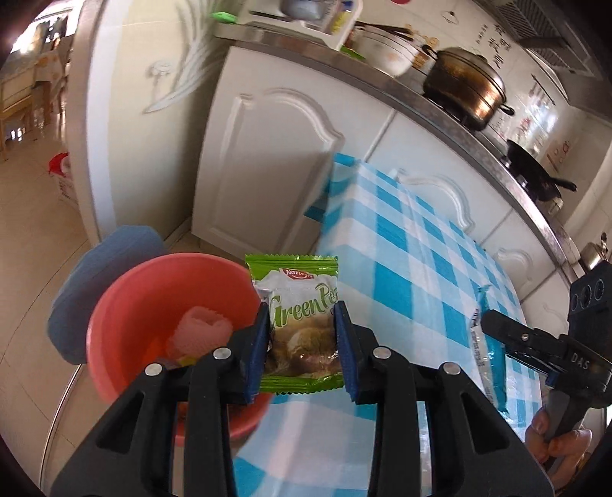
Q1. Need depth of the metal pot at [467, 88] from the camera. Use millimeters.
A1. It's 404 mm away.

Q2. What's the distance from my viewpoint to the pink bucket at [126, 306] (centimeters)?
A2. Roughly 20.8 cm from the viewpoint.

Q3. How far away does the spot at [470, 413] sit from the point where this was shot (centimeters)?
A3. It's 4.5 cm away.

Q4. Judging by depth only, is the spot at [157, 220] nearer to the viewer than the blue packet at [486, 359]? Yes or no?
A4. No

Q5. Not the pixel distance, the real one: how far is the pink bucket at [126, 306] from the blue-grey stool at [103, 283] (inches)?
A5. Close to 2.6 in.

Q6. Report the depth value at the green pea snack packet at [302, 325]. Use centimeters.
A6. Roughly 10.7 cm from the viewpoint.

